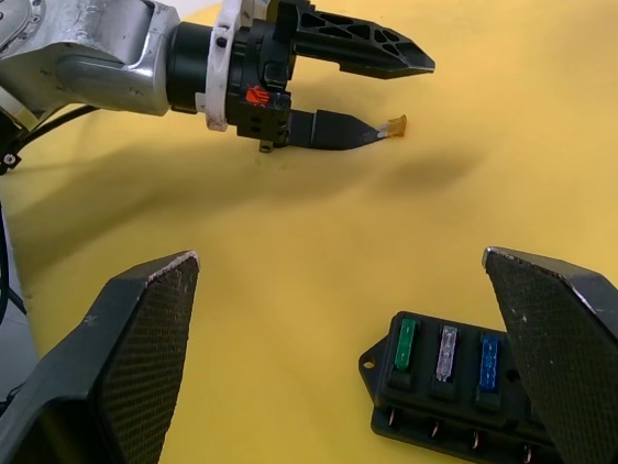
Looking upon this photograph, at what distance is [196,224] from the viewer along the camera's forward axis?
25.0cm

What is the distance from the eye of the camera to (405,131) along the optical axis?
27.3cm

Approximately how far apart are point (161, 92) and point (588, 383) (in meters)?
0.224

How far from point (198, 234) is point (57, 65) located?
11.4 cm

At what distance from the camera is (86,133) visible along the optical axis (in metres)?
0.323

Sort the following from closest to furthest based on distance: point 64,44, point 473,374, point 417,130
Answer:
point 473,374 → point 64,44 → point 417,130

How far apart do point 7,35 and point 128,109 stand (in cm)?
6.5

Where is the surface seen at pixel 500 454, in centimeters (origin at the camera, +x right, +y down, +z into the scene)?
(6.6, 7.7, 14.7)

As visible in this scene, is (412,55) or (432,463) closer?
(432,463)

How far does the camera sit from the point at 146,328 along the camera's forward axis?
0.071 metres

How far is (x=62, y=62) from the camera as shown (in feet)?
0.699

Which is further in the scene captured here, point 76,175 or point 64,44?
point 76,175

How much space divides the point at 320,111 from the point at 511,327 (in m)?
0.208

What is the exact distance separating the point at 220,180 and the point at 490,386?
192 millimetres

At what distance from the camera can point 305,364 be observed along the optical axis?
19.0cm

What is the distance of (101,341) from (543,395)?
81mm

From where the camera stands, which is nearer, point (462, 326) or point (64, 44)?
point (462, 326)

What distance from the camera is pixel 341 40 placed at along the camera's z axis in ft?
0.695

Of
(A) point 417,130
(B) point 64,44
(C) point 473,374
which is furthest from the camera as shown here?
(A) point 417,130

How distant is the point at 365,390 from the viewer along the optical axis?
0.181 meters

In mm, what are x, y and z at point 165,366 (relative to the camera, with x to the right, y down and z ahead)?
(-27, 26, 81)

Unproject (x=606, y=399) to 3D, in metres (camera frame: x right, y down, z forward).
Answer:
(0.046, 0.026, 0.066)

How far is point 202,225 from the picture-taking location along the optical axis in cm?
24.8
